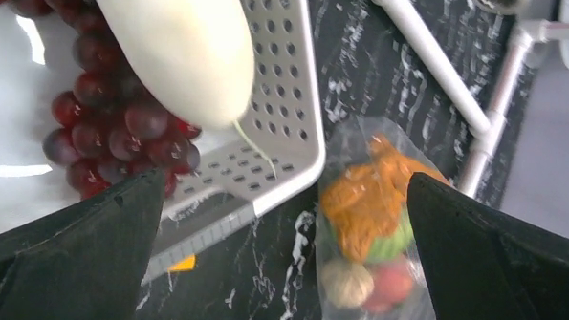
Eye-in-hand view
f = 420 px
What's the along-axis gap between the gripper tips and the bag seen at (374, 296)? That'd be 4.7 cm.
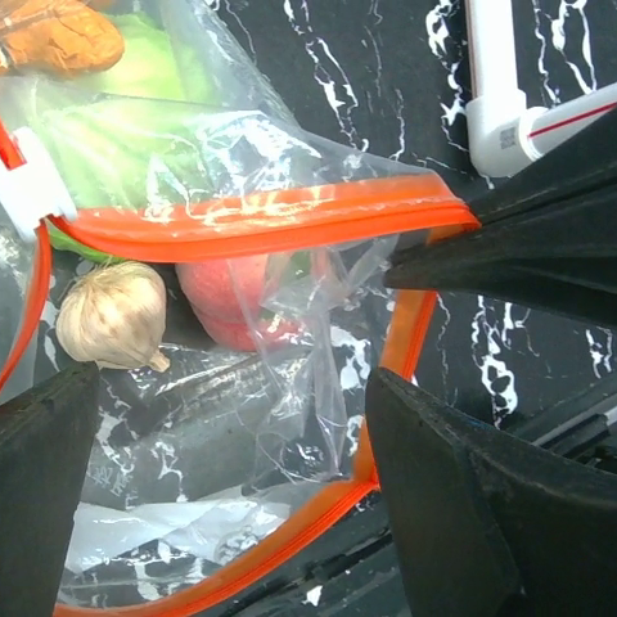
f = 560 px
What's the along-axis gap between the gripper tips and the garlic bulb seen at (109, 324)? That'd be 4.9 cm.
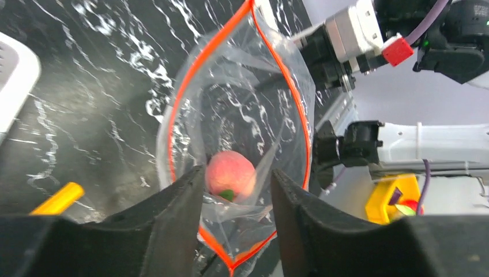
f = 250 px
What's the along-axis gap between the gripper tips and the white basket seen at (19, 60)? That'd be 7.7 cm.
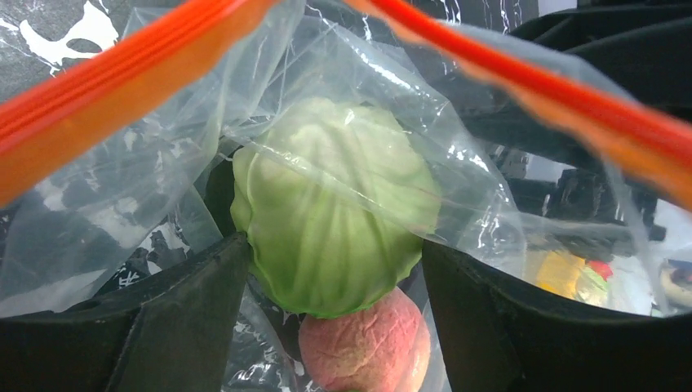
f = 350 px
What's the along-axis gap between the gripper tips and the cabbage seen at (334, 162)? That'd be 1.3 cm.
